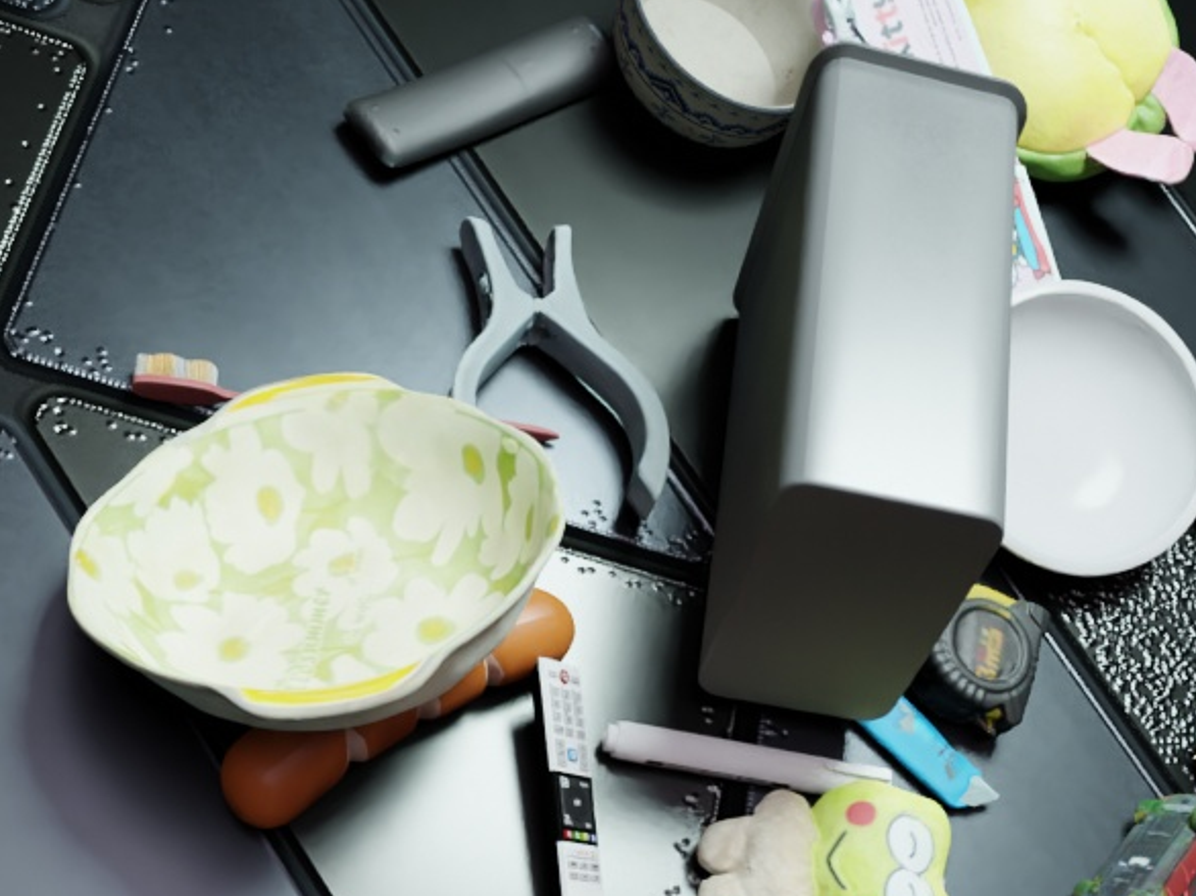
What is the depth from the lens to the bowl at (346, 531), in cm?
74.7
